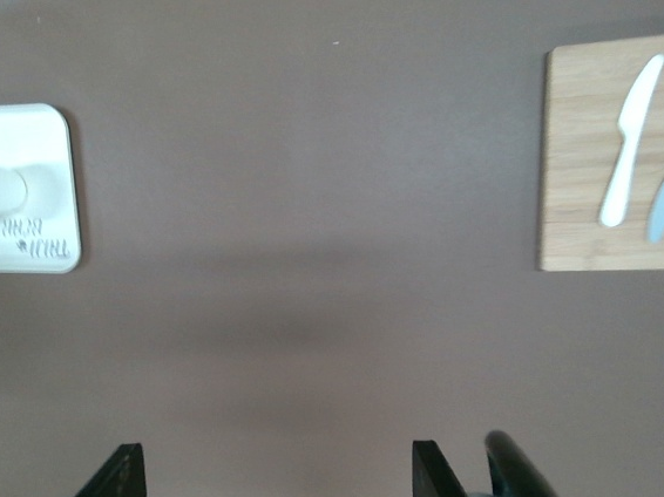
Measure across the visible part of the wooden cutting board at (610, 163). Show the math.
True span ≈ 23.6 cm
Endpoints: (610, 41), (610, 269)
Apparent span = 269 - 41 = 228 px
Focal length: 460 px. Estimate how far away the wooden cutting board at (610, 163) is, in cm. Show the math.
Depth = focal length × true span / apparent span = 460 × 23.6 / 228 = 47.6 cm
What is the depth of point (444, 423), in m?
0.577
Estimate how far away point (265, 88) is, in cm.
53.8
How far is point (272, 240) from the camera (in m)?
0.572
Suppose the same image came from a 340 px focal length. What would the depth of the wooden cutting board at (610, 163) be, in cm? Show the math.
Depth = focal length × true span / apparent span = 340 × 23.6 / 228 = 35.2 cm
